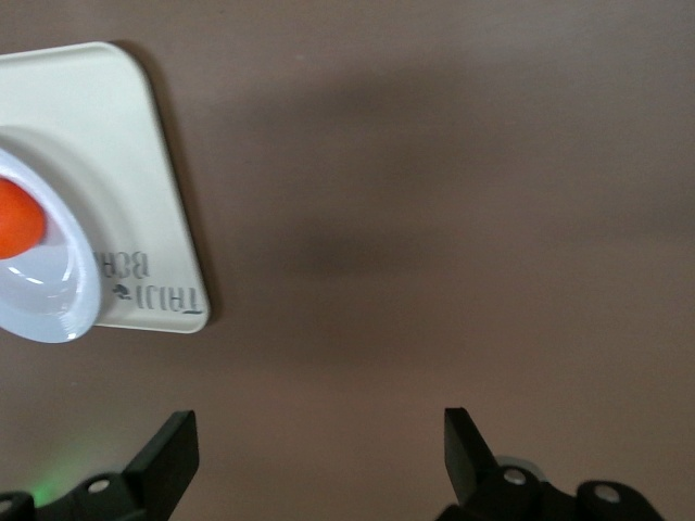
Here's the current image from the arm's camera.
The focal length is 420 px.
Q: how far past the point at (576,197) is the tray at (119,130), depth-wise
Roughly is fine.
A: roughly 7 centimetres
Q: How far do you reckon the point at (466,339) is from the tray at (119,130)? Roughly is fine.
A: roughly 34 centimetres
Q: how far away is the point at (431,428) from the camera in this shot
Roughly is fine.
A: roughly 41 centimetres
